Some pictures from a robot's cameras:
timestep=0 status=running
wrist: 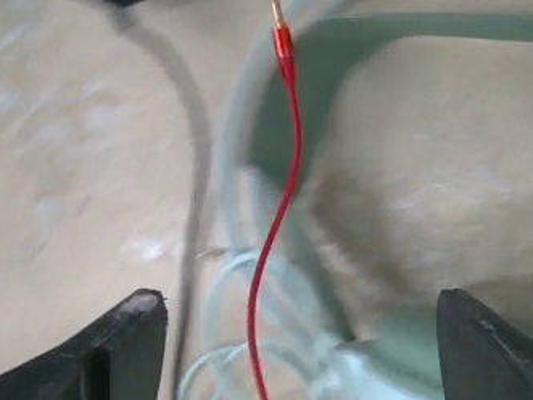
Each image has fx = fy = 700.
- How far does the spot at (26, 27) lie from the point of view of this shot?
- 0.413m
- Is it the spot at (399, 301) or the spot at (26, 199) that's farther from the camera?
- The spot at (26, 199)
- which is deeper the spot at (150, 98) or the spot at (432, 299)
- The spot at (150, 98)
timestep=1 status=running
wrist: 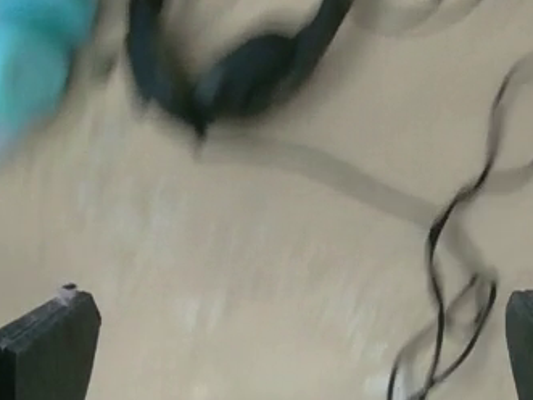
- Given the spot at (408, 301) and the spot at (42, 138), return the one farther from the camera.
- The spot at (42, 138)
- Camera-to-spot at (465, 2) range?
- 0.477m
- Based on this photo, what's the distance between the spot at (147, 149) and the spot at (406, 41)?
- 0.213m
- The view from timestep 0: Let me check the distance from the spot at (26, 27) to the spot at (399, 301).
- 0.264m
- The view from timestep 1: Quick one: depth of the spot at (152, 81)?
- 0.491m
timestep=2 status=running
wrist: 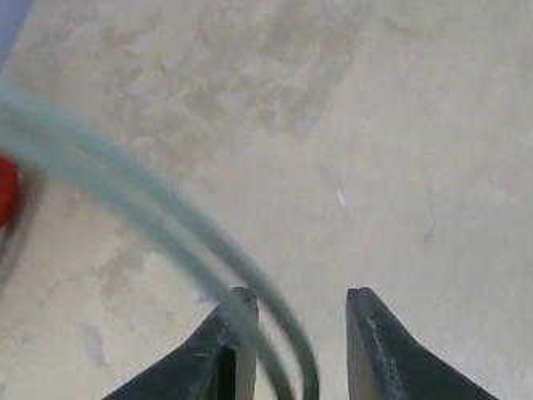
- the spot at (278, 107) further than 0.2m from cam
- Yes
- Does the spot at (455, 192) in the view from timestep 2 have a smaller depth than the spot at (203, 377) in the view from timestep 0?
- Yes
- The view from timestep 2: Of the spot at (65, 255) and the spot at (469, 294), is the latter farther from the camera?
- No
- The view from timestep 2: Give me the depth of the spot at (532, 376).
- 0.245m
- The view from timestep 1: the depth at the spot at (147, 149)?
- 0.553m
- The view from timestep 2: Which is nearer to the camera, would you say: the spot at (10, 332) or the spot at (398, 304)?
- The spot at (398, 304)
